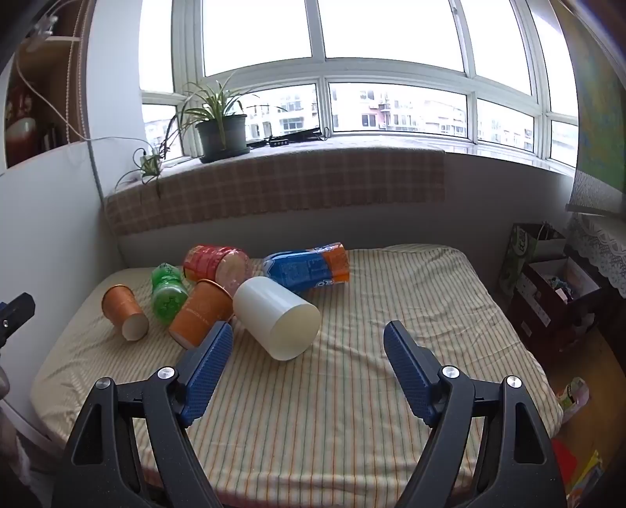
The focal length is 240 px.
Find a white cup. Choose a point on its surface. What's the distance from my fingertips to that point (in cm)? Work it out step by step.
Where the fingertips would meet: pixel (310, 325), depth ≈ 12.9 cm
White cup: pixel (276, 319), depth ≈ 22.7 cm
Forward = object depth − fingertip depth = 22.7 − 12.9 = 9.8 cm
Right of the fingertips ≈ -3.2 cm
Down from the fingertips ≈ 2.1 cm
Total distance = √(forward² + right² + down²) = √(9.8² + (-3.2)² + 2.1²) = 10.5 cm
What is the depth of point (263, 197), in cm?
51.1
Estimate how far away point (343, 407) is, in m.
0.203
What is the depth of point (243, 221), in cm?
53.8
